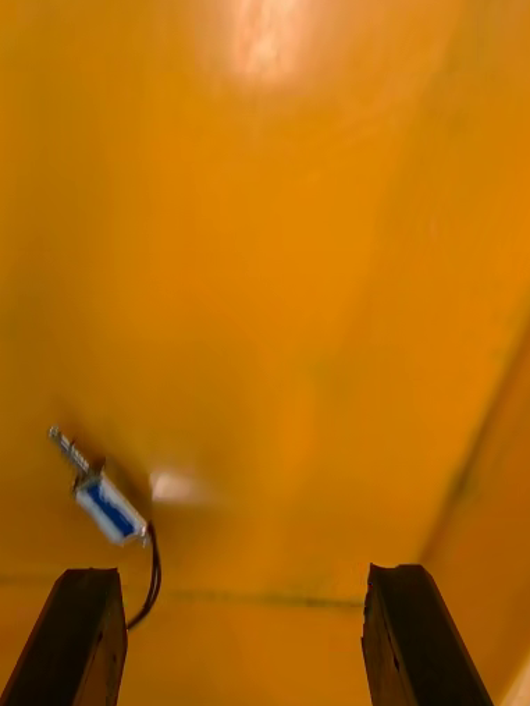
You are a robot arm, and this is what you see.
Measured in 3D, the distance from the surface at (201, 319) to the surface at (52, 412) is 0.07m.
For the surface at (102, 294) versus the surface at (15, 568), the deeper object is the surface at (15, 568).
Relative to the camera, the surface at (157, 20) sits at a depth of 0.15m.
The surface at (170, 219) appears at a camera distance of 0.18m.
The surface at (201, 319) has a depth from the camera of 0.20m.
